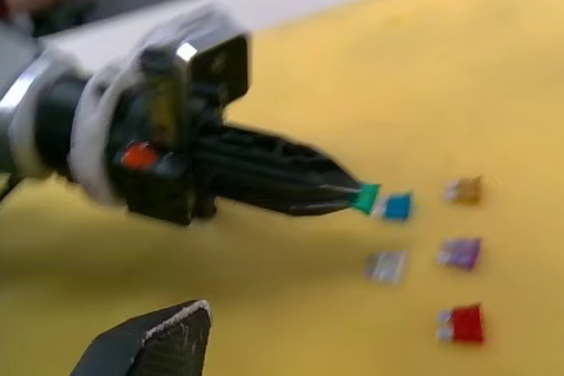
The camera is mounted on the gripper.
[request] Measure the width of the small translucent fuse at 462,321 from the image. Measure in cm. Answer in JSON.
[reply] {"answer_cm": 1.8}
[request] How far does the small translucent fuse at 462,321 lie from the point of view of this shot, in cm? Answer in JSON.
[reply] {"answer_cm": 23.4}
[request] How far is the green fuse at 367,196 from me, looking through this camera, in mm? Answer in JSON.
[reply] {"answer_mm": 258}
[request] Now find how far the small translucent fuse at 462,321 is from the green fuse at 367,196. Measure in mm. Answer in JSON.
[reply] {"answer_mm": 74}
